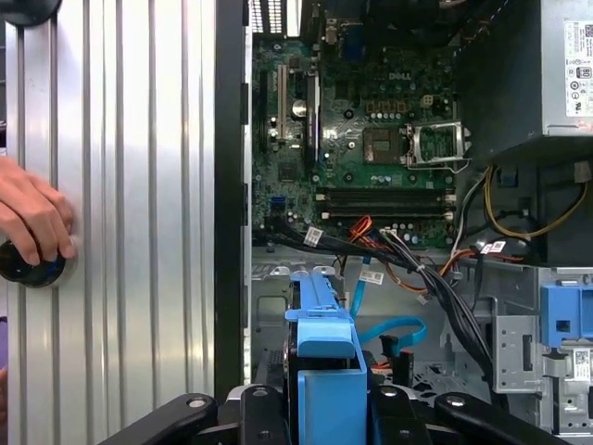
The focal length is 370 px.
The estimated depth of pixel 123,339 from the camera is 0.443 m.
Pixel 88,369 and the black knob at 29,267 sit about 0.143 m from each other.
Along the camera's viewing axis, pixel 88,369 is 0.441 m out.
